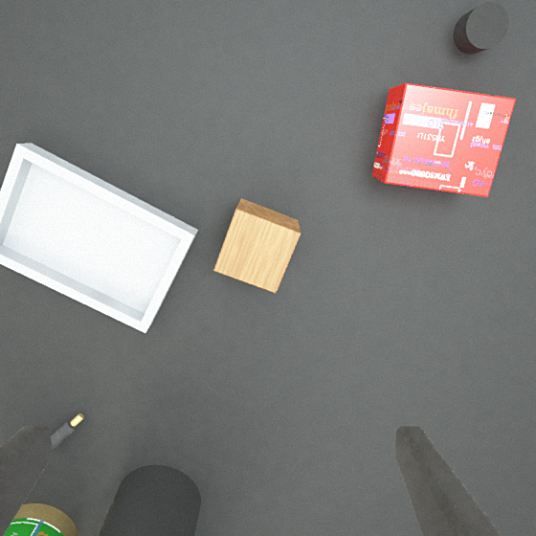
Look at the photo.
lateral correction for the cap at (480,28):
Right.
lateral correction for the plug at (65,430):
Left.
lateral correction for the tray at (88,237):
Left.
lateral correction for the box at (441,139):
Right.
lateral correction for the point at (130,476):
Left.
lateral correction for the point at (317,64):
Right.
